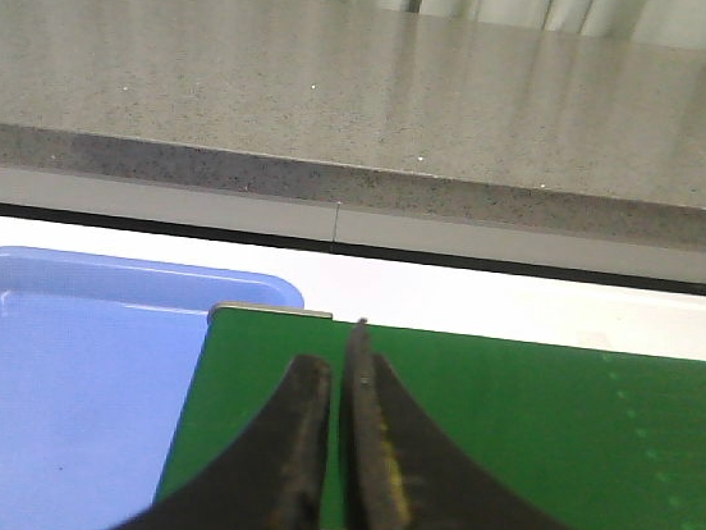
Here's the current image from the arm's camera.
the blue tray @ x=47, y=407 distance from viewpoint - 408 millimeters
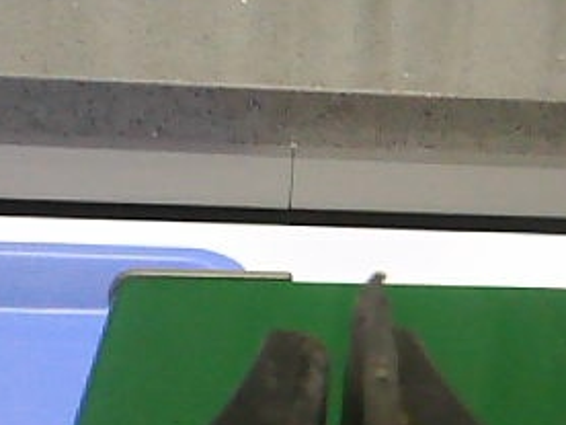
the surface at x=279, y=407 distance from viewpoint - 97 millimeters
